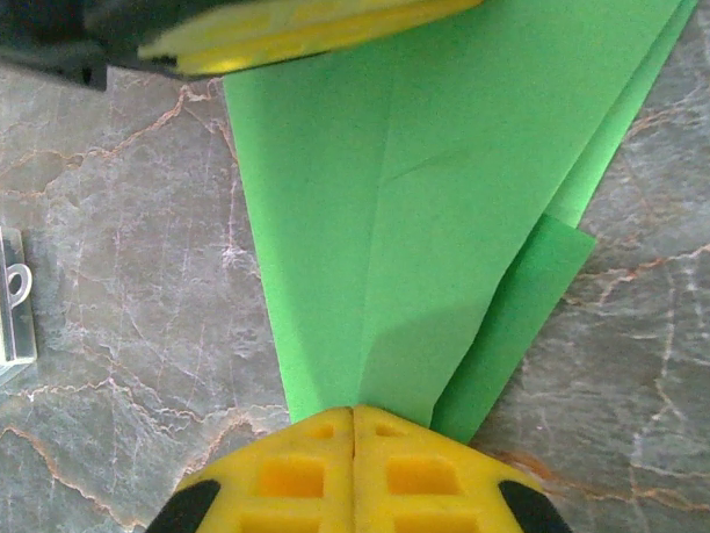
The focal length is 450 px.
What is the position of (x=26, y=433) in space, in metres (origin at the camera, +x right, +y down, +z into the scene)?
(-0.119, 0.061, 0.165)

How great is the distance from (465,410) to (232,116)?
0.09 m

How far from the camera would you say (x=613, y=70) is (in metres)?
0.07

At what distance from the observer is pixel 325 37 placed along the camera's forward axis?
0.08m

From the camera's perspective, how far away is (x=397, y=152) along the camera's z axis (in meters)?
0.10

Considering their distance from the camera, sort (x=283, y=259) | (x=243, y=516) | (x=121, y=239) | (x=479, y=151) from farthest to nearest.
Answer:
(x=121, y=239) → (x=283, y=259) → (x=479, y=151) → (x=243, y=516)

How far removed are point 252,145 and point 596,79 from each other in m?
0.08

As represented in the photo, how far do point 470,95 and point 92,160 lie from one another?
13.4cm

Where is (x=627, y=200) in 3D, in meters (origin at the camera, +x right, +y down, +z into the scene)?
(0.045, -0.011, 0.074)

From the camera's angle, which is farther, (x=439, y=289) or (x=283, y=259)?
(x=283, y=259)

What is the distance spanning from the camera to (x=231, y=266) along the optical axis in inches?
4.66

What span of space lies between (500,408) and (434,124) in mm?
56

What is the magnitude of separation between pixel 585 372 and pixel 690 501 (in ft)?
0.07

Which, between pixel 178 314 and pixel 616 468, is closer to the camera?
pixel 616 468

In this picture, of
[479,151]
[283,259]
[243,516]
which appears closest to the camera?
[243,516]

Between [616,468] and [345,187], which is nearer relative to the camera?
[616,468]

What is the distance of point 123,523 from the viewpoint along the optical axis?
0.436ft

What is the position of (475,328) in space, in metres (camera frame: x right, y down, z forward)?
(0.022, 0.011, 0.083)

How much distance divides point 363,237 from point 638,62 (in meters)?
0.06

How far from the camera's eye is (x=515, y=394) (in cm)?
8.0

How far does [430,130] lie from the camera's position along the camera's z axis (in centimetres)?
9.2

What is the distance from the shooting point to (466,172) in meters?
0.09

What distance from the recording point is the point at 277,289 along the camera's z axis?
110 mm
